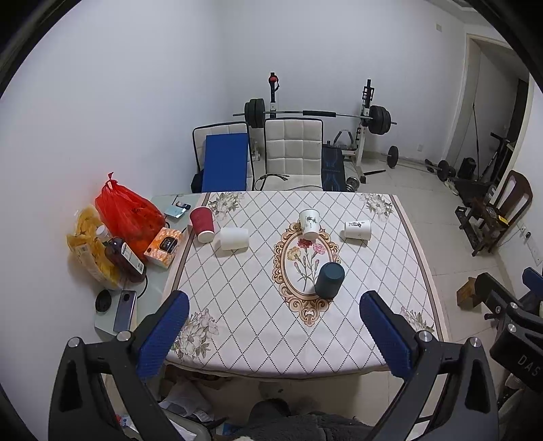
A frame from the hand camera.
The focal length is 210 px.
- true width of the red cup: 2.9 in.
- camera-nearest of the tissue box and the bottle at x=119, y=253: The bottle.
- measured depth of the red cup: 27.5 in.
